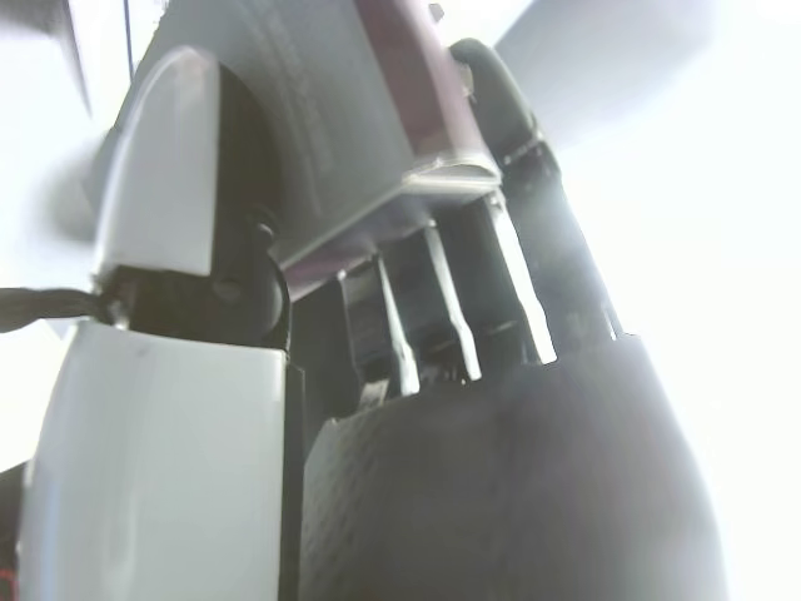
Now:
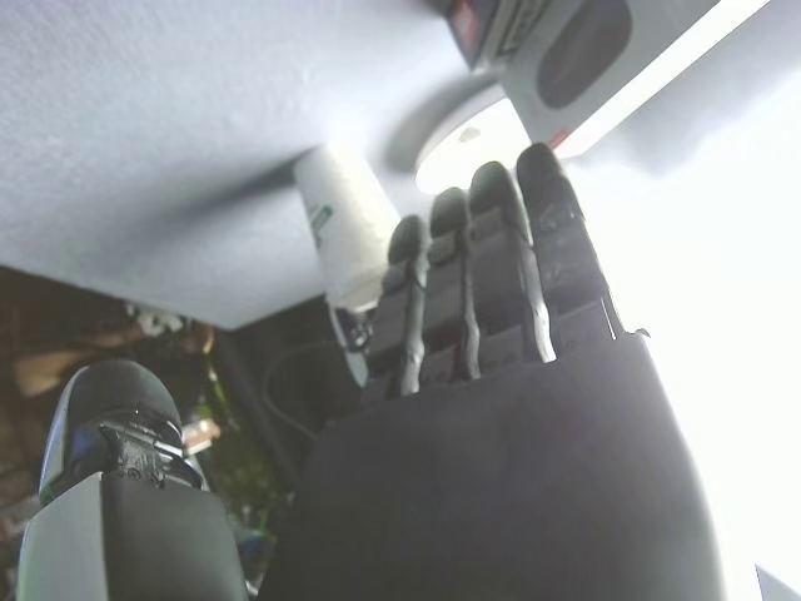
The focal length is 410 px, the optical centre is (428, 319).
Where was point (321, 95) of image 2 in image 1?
out of view
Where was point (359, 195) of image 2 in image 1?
out of view
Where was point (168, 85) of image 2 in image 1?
out of view
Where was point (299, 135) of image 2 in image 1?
out of view
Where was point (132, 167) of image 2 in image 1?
out of view
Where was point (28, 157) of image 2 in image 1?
out of view
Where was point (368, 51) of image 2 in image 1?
out of view
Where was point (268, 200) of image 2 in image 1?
out of view
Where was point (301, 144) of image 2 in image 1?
out of view
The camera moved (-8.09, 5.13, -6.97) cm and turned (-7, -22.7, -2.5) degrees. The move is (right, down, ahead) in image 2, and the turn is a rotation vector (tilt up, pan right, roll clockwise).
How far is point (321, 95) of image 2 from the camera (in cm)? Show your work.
Match in image 1: out of view, so can't triangulate
Depth ≈ 27.3 cm
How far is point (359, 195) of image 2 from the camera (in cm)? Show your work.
Match in image 1: out of view, so can't triangulate
Depth ≈ 32.3 cm
